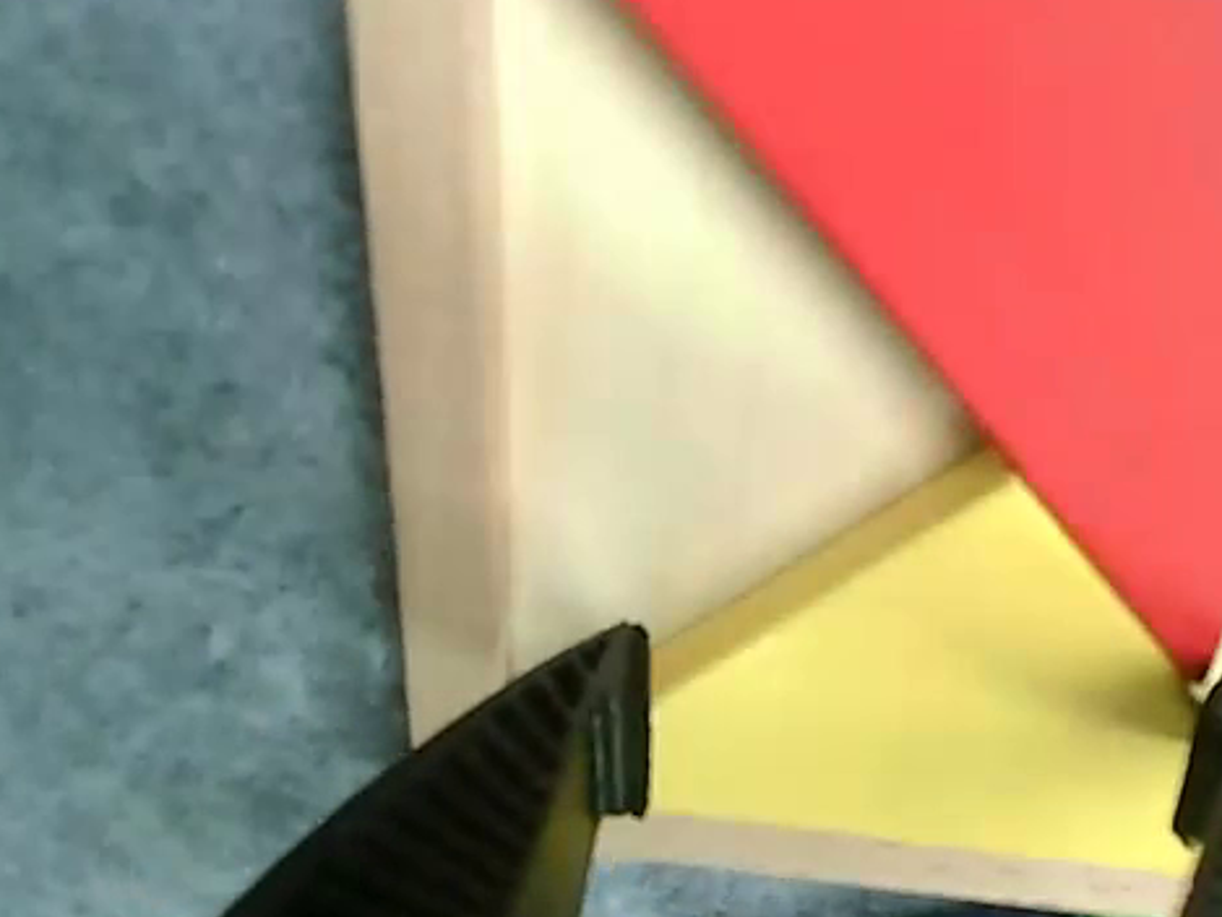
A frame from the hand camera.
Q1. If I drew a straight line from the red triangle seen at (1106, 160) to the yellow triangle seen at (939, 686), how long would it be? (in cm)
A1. 5.5 centimeters

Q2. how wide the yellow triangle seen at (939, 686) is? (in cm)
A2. 4.8 centimeters

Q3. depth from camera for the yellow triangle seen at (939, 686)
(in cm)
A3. 12.0 centimeters

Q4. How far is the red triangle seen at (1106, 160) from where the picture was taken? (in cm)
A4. 9.5 centimeters

